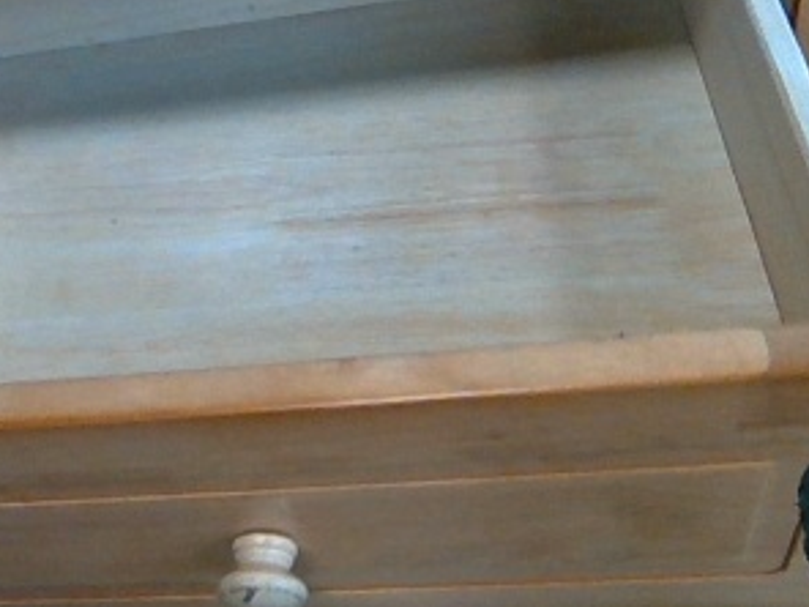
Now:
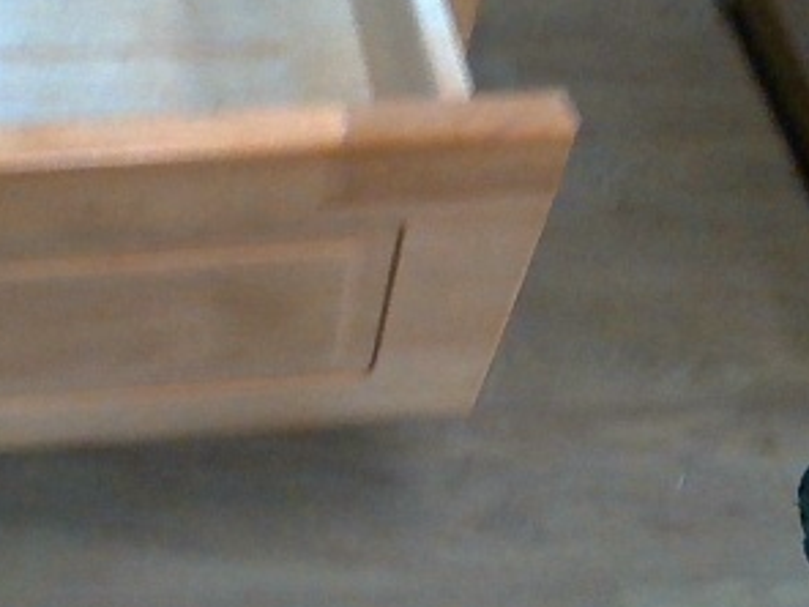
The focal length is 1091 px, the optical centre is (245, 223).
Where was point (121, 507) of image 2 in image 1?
out of view
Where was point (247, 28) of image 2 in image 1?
[613, 178]
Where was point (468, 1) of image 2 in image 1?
out of view
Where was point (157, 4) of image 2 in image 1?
[515, 156]
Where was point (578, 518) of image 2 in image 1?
out of view
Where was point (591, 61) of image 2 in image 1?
out of view
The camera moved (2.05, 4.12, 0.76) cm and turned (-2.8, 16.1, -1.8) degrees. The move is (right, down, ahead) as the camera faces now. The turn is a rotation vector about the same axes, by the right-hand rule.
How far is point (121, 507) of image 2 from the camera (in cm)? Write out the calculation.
In image 1: out of view, so can't triangulate
Depth ~ 62.0 cm
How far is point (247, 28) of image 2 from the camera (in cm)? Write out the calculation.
In image 1: (613, 178)
Lens distortion: small
With the camera's turn undone = (613, 178) rotated by (2.8, -16.1, 1.8) degrees = (296, 134)
Parallax in y = 134 - 28 = 106 px
Pixels from centre = 134 - 223 = -89 px
Depth = (focal length * move down - pixels from centre * move ahead) / parallax = (1091 * 4.12 - (-89) * 0.76) / 106 = (4494.92 - (-67.64)) / 106 = 4562.56 / 106 = 43.0 cm
